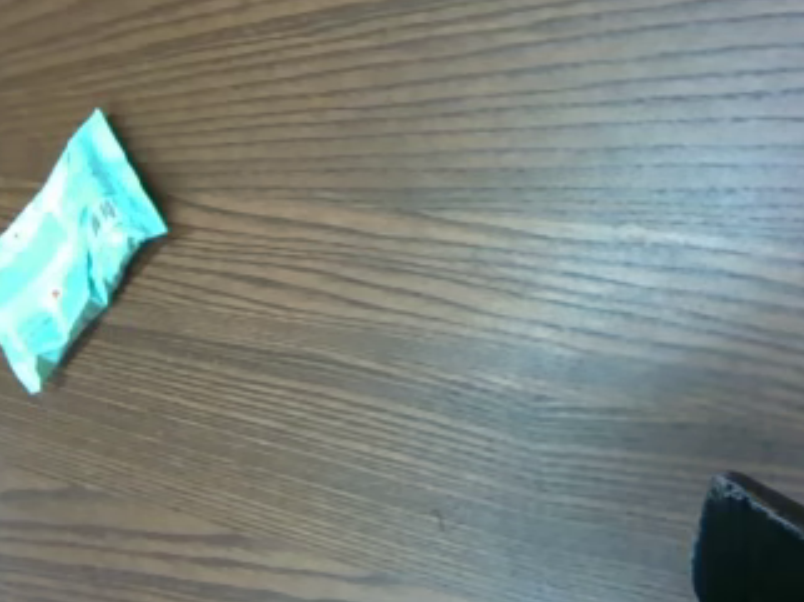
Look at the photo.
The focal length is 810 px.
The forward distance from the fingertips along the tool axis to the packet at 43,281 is 30.4 cm.
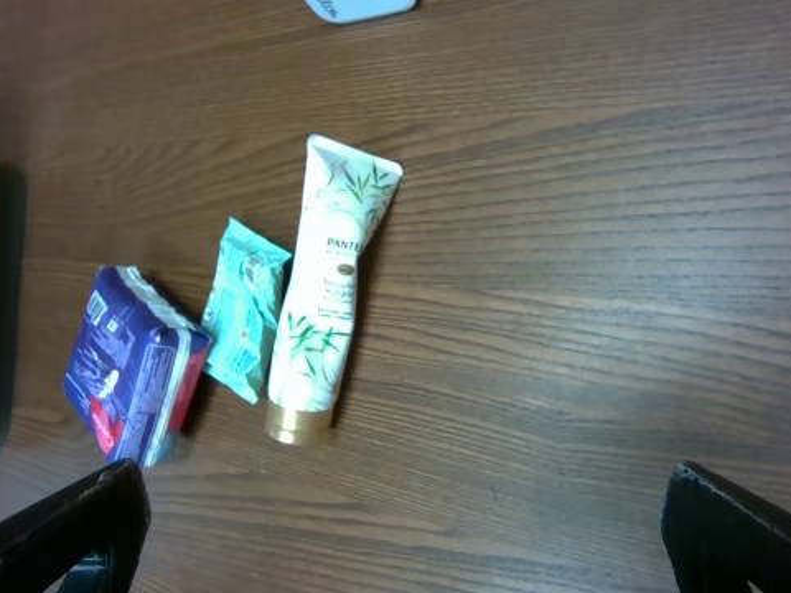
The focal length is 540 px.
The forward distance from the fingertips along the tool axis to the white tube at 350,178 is 29.4 cm.
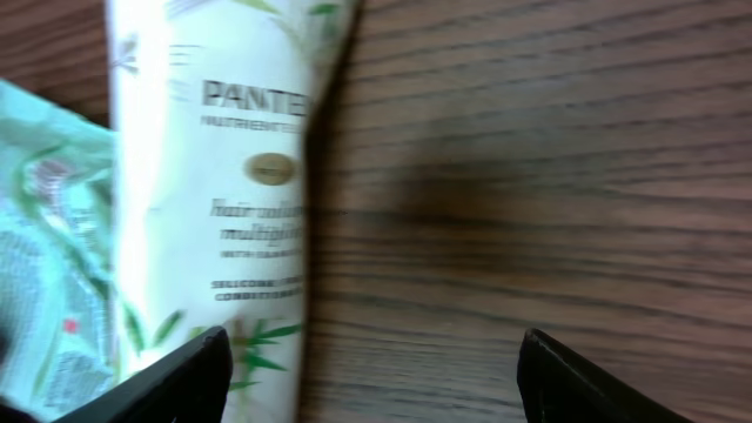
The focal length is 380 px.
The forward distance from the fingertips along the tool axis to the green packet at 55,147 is 5.3 cm.
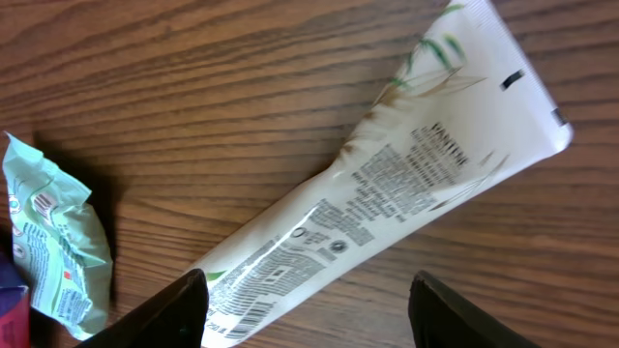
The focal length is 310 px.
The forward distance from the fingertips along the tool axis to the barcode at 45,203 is 8.2 cm.
